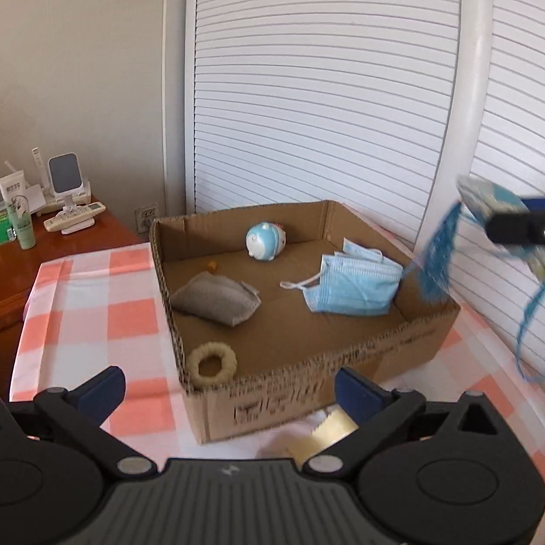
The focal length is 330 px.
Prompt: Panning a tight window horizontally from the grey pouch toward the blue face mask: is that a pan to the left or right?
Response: Right

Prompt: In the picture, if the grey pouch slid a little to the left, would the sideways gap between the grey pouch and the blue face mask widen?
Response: Yes

